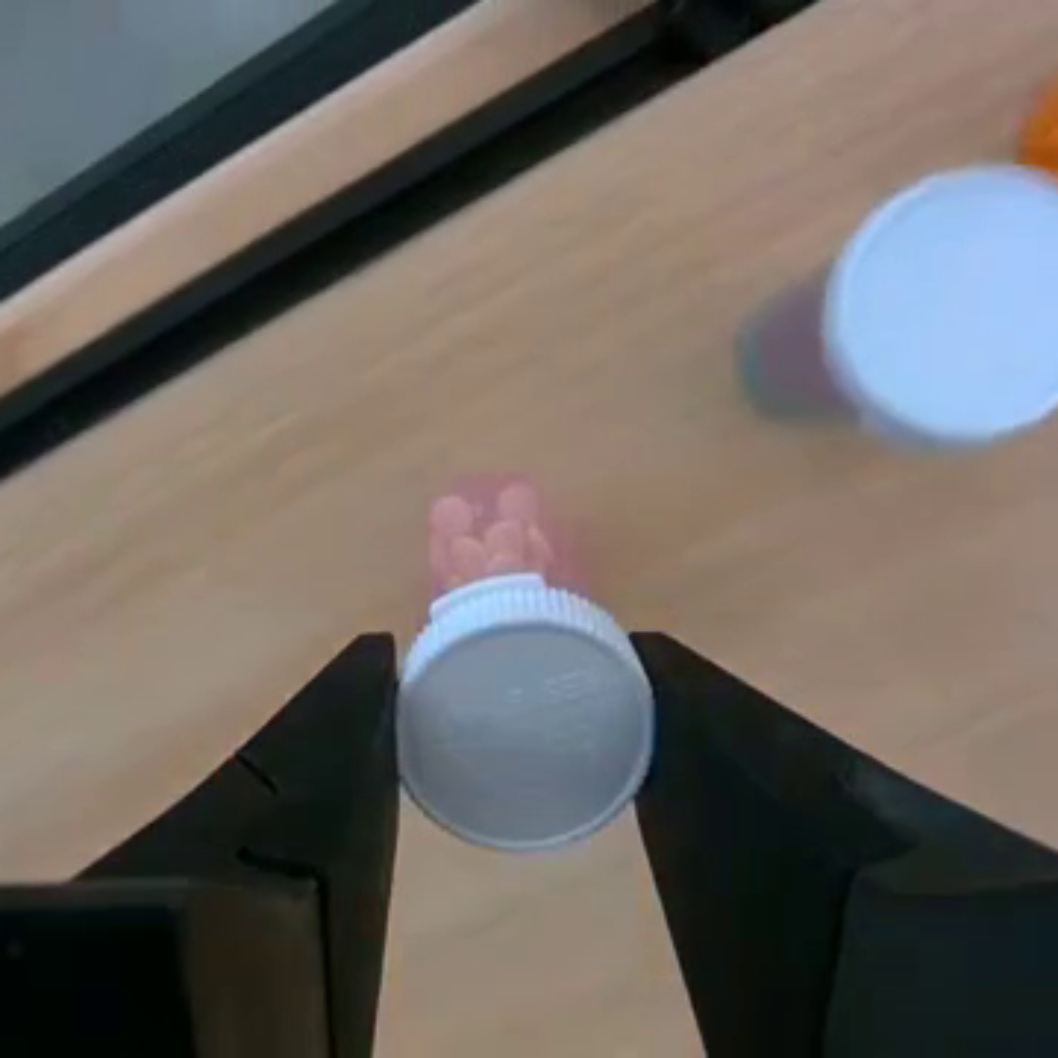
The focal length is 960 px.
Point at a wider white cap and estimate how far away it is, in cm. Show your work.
Location: (974, 289)
Opposite edges: (971, 168), (971, 445)
Size in pixels = 445 - 168 = 277 px
Physical size ≈ 2.7 cm
Distance from the camera = focal length * physical size / size in pixels = 960 * 2.7 / 277 = 9.4 cm
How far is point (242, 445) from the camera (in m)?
0.17
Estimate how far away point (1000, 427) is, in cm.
9.6
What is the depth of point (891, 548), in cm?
15.7
